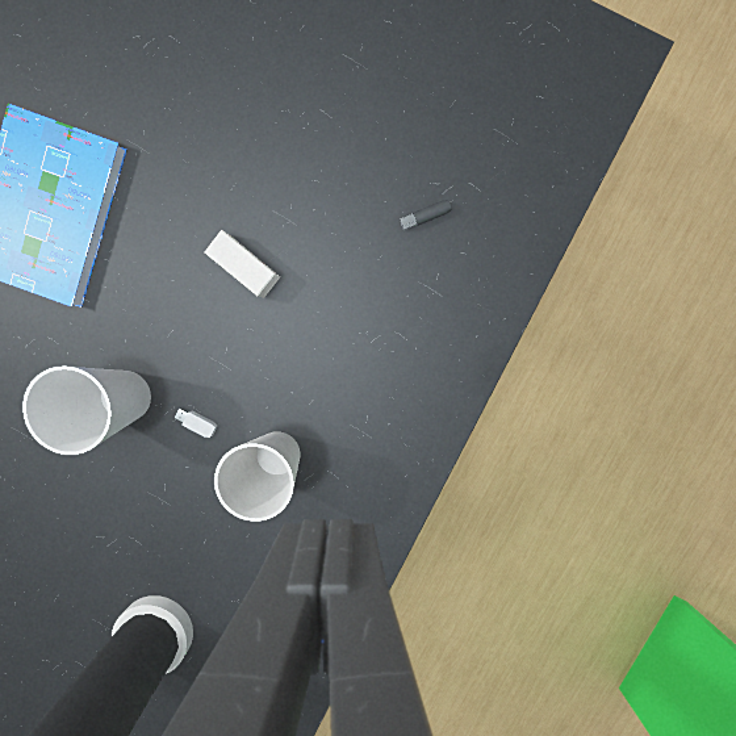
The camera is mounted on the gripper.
For the log: distance between the cup at (x=258, y=476) and the book at (x=53, y=204)? In centimetres, please. Roughly is fine. Reply in plain English. -> Looks like 37 cm.
How far back from the lens is the cup at (x=258, y=476)? In centimetres, please. Roughly is fine. Reply in plain English. -> 46 cm or so.
closer one? the spot at pixel (x=455, y=523) / the book at (x=53, y=204)
Reply in plain English. -> The book at (x=53, y=204) is the nearer one.
Does the plug at (x=426, y=214) fall at a range of less than 19 cm from the camera? -> No.
I need to know which is nearer the camera, the block at (x=242, y=264) or the spot at pixel (x=706, y=126). Reply in plain English. -> The block at (x=242, y=264).
Please tell me whether the spot at pixel (x=364, y=515) or the spot at pixel (x=644, y=326) is farther from the camera. Reply in plain English. -> The more distant is the spot at pixel (x=644, y=326).
In this picture, how far from the camera is the spot at pixel (x=200, y=639)? In centimetres, please. Roughly is fine. Reply in plain English. -> Maybe 50 cm.
